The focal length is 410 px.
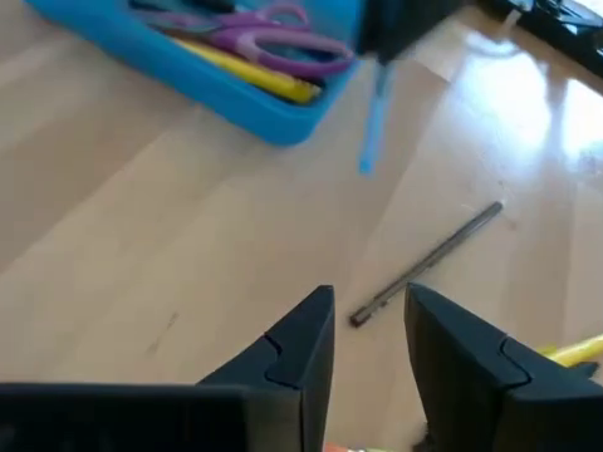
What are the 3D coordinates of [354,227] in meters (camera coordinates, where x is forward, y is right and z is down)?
(0.260, 0.034, 0.001)

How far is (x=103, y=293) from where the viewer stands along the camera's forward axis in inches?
7.47

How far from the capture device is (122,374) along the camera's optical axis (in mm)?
174

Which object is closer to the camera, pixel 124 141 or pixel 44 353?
pixel 44 353

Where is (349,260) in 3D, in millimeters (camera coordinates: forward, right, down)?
(246, 30, 21)

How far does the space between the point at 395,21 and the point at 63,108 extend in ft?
0.61

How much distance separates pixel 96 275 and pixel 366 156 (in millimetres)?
191

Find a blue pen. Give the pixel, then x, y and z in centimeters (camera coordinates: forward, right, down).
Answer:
(372, 126), at (31.5, 5.5, -7.8)

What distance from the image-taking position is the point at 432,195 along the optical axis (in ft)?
0.96

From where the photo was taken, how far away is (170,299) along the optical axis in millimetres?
198

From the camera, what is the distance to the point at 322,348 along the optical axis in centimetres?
8.1

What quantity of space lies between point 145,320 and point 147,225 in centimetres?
5.2

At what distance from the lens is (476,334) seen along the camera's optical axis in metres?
0.07

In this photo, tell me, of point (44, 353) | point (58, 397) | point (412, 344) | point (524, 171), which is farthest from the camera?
point (524, 171)

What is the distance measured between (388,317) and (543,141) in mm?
258

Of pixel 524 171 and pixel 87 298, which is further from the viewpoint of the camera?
pixel 524 171

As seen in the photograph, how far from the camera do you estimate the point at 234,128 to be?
0.888ft

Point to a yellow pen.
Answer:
(243, 72)

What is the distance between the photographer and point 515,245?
0.29 metres
